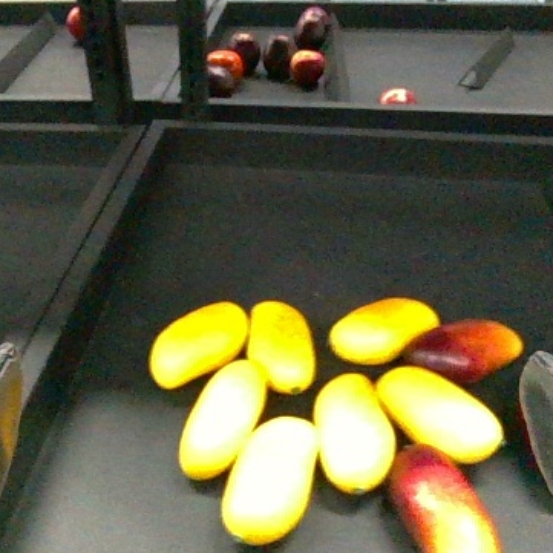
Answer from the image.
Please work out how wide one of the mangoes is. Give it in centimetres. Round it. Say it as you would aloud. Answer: Seven centimetres
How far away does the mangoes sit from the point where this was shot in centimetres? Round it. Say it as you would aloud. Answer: Forty-eight centimetres
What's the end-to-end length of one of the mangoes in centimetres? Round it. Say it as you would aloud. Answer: Eleven centimetres
